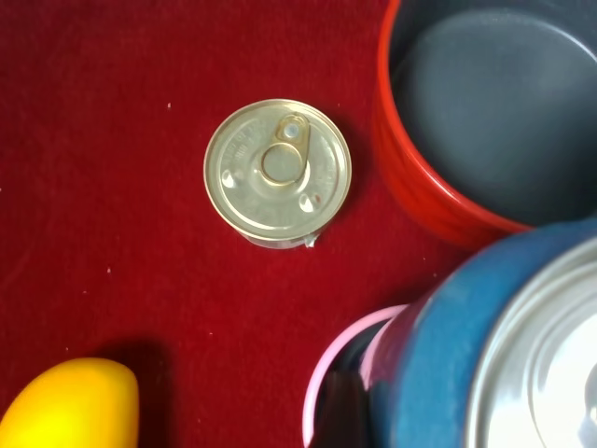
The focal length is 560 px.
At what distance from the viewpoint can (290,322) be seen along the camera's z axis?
272 millimetres

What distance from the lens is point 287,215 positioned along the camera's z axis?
253mm

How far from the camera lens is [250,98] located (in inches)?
11.79

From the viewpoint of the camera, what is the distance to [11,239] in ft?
0.926

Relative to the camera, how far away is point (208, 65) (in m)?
0.304

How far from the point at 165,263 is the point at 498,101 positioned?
0.613 ft

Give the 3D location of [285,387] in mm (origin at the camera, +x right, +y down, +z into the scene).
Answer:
(-9, 75, 265)

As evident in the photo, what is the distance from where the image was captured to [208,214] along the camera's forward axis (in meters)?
0.284

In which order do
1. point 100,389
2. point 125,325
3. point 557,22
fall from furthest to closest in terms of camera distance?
point 557,22 → point 125,325 → point 100,389

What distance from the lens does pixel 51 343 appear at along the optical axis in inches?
10.66

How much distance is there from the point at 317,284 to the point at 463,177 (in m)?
0.090

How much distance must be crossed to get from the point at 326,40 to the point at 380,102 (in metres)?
0.098

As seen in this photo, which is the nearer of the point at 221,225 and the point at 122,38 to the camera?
the point at 221,225

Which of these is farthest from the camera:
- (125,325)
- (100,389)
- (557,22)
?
(557,22)

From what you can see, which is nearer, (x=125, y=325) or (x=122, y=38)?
(x=125, y=325)

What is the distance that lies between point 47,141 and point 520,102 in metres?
0.244

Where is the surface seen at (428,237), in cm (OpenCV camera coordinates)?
(6.2, 0.5, 28.0)

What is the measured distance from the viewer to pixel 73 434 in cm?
21.5

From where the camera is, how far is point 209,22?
0.310 m

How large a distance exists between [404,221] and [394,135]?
70 millimetres

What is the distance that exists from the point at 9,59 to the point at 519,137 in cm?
27.0

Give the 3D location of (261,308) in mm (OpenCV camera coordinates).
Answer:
(-21, 39, 273)

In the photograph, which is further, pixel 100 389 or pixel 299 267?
pixel 299 267
